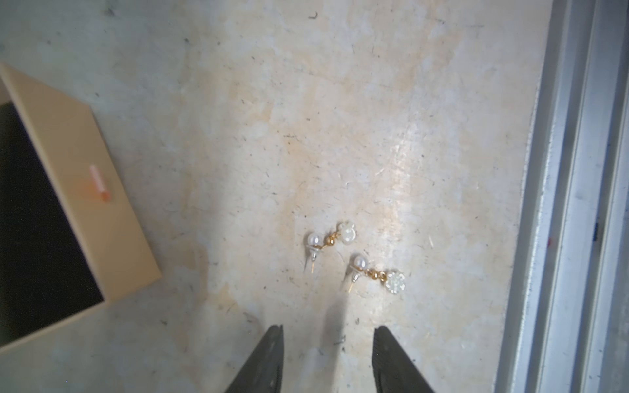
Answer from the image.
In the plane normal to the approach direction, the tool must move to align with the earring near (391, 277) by 37 mm right and 4 mm up.
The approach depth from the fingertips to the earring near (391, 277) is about 27 mm.
